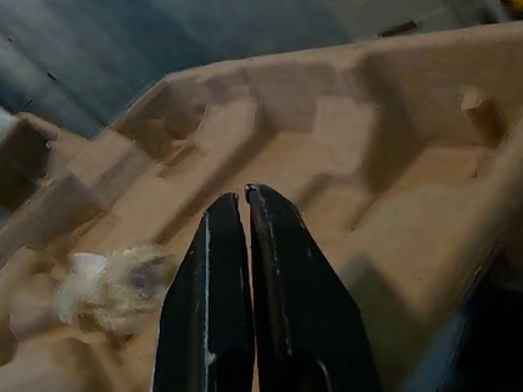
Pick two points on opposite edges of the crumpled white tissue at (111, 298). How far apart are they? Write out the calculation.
Real span ≈ 3.3 cm
Endpoints: (105, 330), (122, 251)
Span in pixels = √((122 − 105)² + (330 − 251)²) = 81 px
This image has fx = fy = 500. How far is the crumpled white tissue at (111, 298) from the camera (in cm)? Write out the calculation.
Depth = focal length × real span / span in pixels = 500 × 3.3 / 81 = 20.4 cm
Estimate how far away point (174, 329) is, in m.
0.07
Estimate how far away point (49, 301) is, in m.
0.23
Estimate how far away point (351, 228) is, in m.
0.17
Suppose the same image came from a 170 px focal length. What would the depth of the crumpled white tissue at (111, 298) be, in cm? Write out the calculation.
Depth = focal length × real span / span in pixels = 170 × 3.3 / 81 = 6.9 cm
